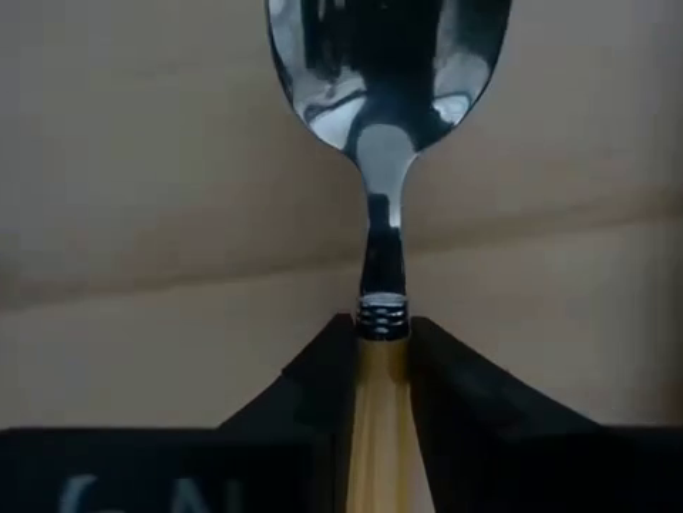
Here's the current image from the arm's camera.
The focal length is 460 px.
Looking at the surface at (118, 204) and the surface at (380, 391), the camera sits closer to the surface at (380, 391).
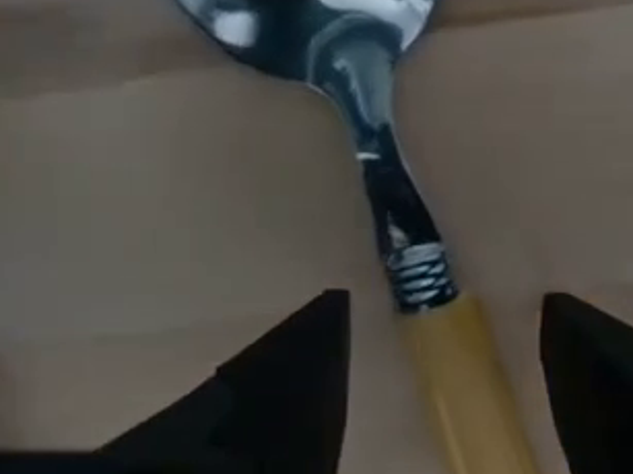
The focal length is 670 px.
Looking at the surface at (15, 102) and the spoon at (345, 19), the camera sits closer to the spoon at (345, 19).
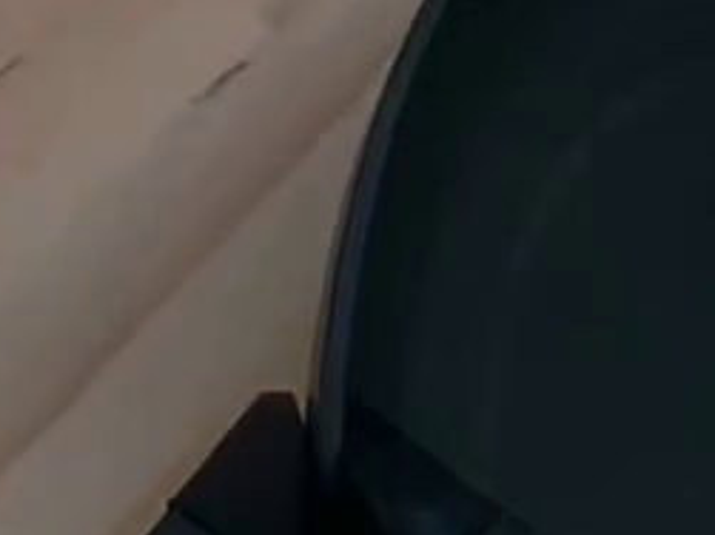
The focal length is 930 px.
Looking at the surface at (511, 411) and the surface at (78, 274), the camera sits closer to the surface at (511, 411).
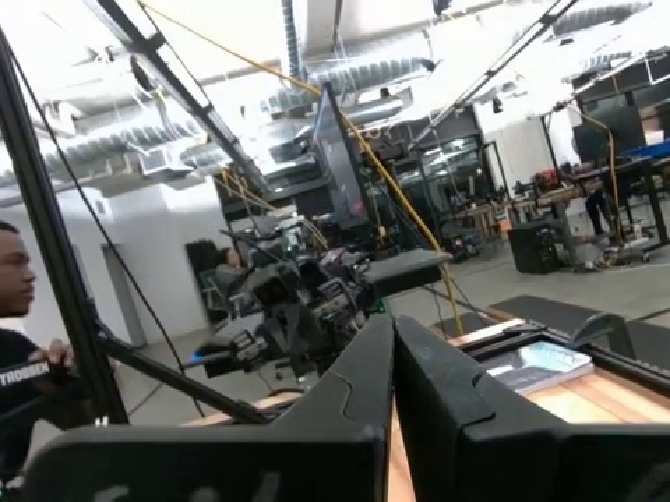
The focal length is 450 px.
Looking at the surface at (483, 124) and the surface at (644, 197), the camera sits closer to the surface at (644, 197).
